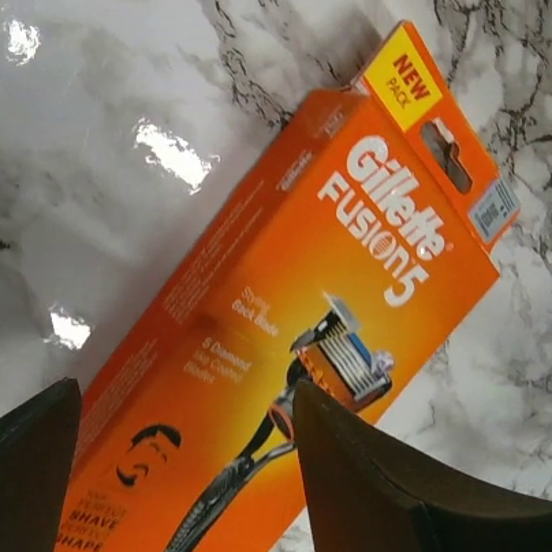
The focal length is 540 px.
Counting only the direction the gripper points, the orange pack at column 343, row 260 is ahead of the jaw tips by 4.5 cm.
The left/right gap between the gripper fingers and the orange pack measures 4.9 cm right.
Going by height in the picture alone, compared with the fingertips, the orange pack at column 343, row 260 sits higher.
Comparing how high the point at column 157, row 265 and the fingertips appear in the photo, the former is higher.
